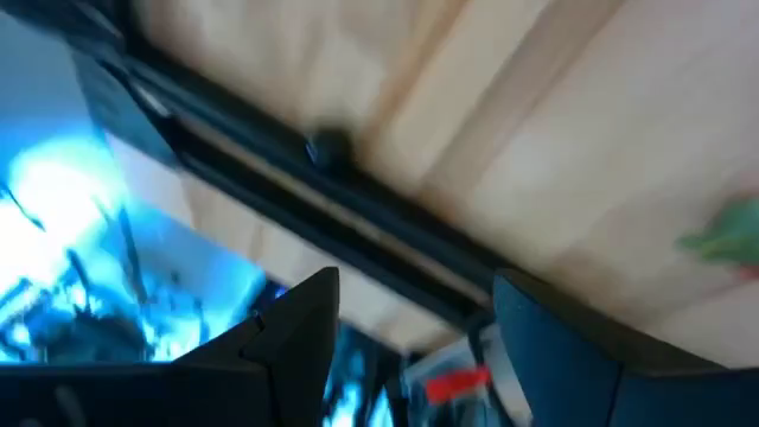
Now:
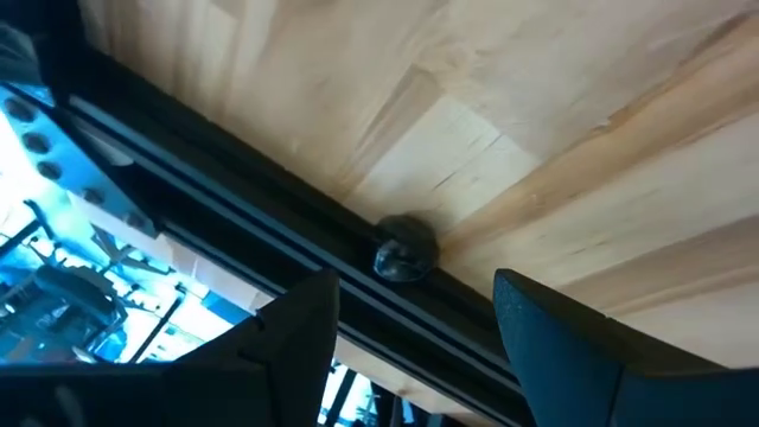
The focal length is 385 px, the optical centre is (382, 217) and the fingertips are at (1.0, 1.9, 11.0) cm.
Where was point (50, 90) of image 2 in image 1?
[125, 59]
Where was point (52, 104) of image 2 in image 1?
[126, 72]
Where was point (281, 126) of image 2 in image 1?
[253, 75]
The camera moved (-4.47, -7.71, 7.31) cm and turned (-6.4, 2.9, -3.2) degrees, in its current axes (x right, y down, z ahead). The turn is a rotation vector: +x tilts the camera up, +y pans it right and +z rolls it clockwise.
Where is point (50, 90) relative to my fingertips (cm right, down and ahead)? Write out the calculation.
In image 1: (125, 59)
Lens distortion: small
Corrected for the turn = (125, 59) rotated by (6.4, -2.9, 3.2) degrees = (91, -18)
Shift in y = -18 − 90 = -108 px
Pixels from centre = -18 − 217 = -235 px
Depth = (focal length × move down − pixels from centre × move ahead) ÷ shift = (385 × (-7.71) − (-235) × 7.31) ÷ (-108) = (-2968.35 − (-1717.85)) ÷ (-108) = -1250.5 ÷ (-108) = 11.6 cm
Right of the camera ≈ -10.2 cm
Down from the camera ≈ -3.9 cm
Offset = (right, down, depth) − fingertips = (-10.2, -3.9, 11.6) − (1.0, 1.9, 11.0) = (-11.2, -5.8, 0.6) cm
Between the fingers? no
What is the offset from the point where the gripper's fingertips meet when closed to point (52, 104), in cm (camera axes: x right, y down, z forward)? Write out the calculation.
In image 1: (126, 72)
Lens distortion: small
Corrected for the turn = (126, 72) rotated by (6.4, -2.9, 3.2) degrees = (93, -2)
Shift in y = -2 − 104 = -106 px
Pixels from centre = -2 − 217 = -219 px
Depth = (focal length × move down − pixels from centre × move ahead) ÷ shift = (385 × (-7.71) − (-219) × 7.31) ÷ (-106) = (-2968.35 − (-1600.89)) ÷ (-106) = -1367.46 ÷ (-106) = 12.9 cm
Right of the camera = (x − centre x) × depth ÷ focal length = (52 − 382) × 12.9 ÷ 385 = -11.1 cm
Down from the camera = (y − centre y) × depth ÷ focal length = (104 − 217) × 12.9 ÷ 385 = -3.8 cm
Offset = (right, down, depth) − fingertips = (-11.1, -3.8, 12.9) − (1.0, 1.9, 11.0) = (-12.1, -5.7, 1.9) cm
Between the fingers? no
